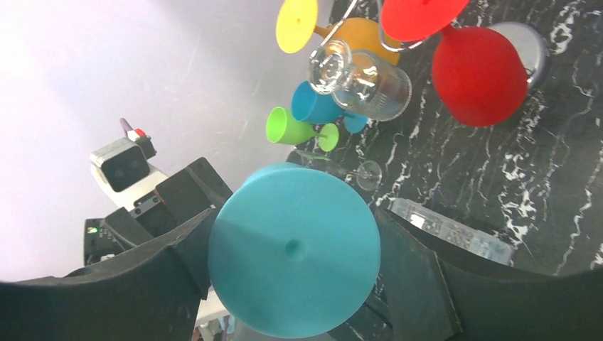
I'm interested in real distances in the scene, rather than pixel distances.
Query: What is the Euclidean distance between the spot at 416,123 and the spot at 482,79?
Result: 33.1 cm
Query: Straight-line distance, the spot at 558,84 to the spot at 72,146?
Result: 90.5 cm
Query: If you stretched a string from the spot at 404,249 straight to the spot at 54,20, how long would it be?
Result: 78.0 cm
